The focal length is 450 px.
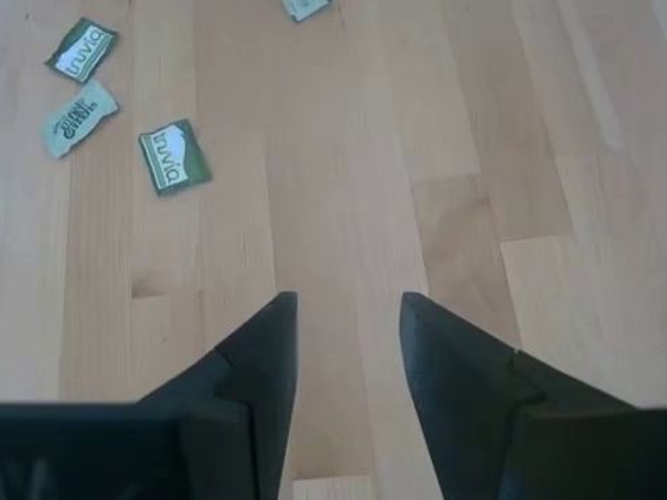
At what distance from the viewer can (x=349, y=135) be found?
31.0 cm

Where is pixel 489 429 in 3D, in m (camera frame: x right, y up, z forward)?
(0.022, -0.026, 0.066)

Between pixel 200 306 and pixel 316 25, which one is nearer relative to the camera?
pixel 200 306

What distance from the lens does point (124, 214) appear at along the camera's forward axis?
29.7cm

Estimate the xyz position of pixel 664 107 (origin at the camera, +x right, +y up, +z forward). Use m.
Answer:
(0.218, 0.094, 0.311)

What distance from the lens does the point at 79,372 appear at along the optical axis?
267 mm

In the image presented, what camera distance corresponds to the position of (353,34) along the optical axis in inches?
13.16

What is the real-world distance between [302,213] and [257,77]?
0.11 meters

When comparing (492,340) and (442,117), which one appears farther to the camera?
(442,117)

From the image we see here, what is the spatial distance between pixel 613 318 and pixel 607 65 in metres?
0.18

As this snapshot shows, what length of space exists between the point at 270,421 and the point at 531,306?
0.781 feet

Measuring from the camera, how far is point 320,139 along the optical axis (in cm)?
31.0

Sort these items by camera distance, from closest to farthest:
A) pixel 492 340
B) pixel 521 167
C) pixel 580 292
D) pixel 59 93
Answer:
pixel 492 340
pixel 580 292
pixel 521 167
pixel 59 93

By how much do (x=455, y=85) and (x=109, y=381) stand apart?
299mm

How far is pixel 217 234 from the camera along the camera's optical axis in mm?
292

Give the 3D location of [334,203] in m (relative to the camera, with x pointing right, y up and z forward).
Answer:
(0.000, 0.030, 0.296)

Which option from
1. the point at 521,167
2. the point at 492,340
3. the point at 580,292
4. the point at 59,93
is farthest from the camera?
the point at 59,93

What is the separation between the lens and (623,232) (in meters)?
0.29

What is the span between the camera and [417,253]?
285 mm

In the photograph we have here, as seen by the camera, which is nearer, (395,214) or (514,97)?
(395,214)

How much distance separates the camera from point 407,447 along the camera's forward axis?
25.2 centimetres

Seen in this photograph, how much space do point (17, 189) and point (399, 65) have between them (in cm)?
28.7

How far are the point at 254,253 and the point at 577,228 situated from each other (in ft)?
0.66
